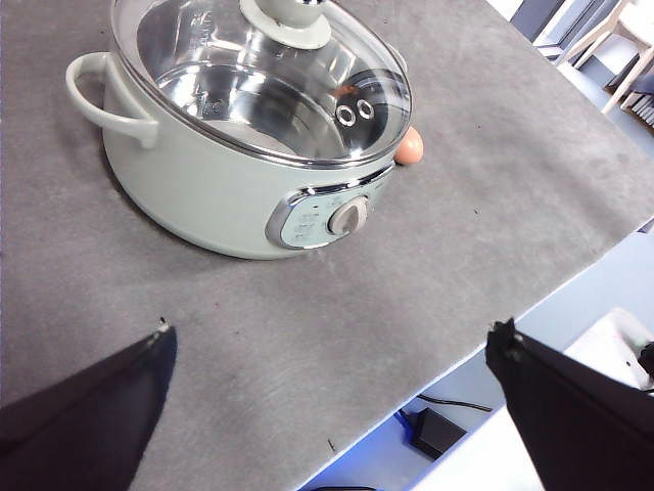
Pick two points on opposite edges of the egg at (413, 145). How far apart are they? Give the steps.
Actual size ~ 4.2 cm
Endpoints: (404, 164), (419, 134)
Apparent size = sqrt((419 - 404)**2 + (164 - 134)**2) = 34 px
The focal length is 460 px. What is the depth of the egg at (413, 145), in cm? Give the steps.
Depth = focal length * actual size / apparent size = 460 * 4.2 / 34 = 56.8 cm
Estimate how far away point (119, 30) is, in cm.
31.6
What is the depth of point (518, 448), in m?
0.423
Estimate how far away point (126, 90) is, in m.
0.314
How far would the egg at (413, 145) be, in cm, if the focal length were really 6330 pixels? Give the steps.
Depth = focal length * actual size / apparent size = 6330 * 4.2 / 34 = 781.9 cm
